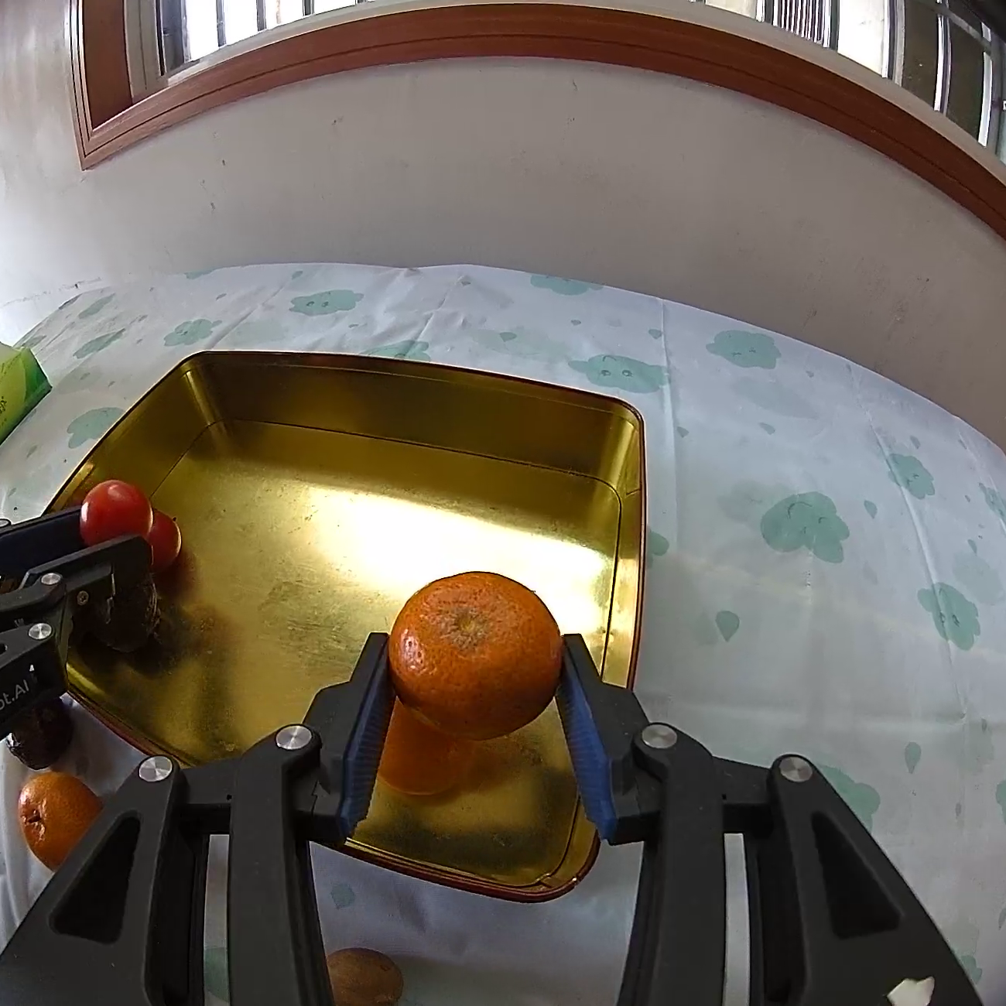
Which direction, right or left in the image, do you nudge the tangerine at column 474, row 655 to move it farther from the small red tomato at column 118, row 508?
right
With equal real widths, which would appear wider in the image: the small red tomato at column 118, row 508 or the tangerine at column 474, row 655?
the tangerine
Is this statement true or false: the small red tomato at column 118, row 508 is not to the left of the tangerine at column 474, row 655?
false
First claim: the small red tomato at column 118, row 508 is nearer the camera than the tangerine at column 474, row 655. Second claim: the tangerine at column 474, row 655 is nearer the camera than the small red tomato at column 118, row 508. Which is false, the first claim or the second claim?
the first claim
